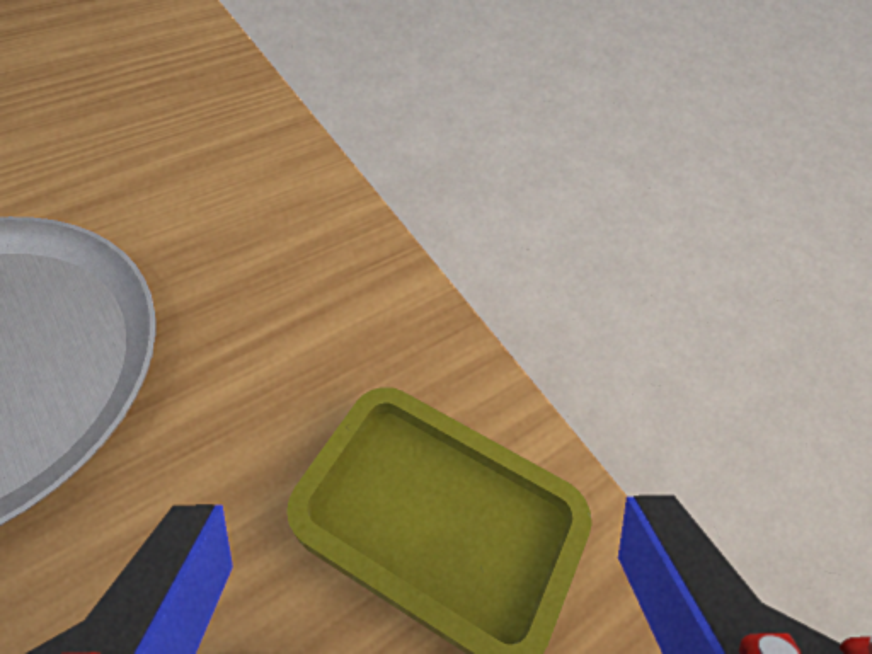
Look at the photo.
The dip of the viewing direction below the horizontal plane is 57°.
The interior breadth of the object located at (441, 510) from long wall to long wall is 2 inches.
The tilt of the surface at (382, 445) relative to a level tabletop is 0°.
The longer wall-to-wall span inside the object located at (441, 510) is 3 inches.
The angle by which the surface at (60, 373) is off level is 0°.
